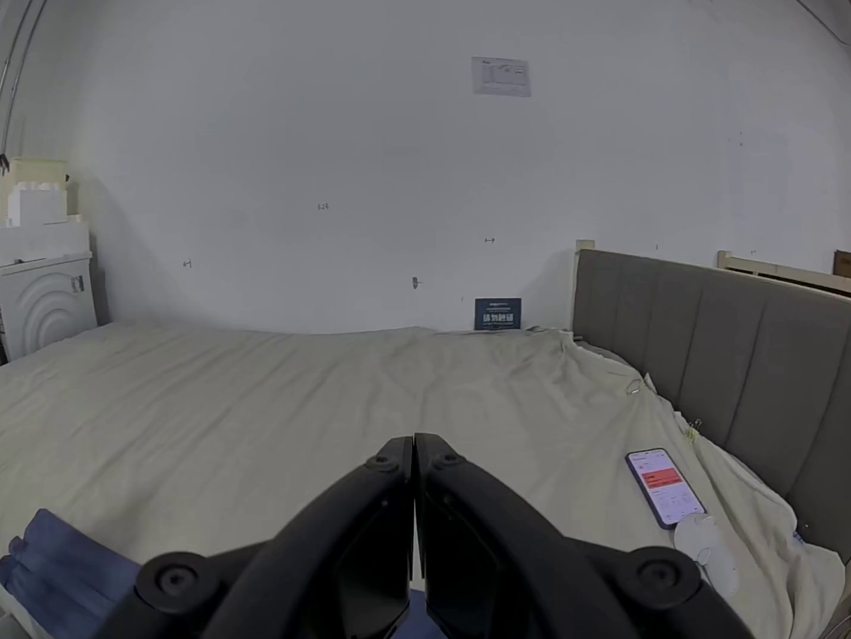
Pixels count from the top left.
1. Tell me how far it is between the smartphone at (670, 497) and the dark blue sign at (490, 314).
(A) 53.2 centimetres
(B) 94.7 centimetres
B
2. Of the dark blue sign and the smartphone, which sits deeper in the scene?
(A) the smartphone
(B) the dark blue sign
B
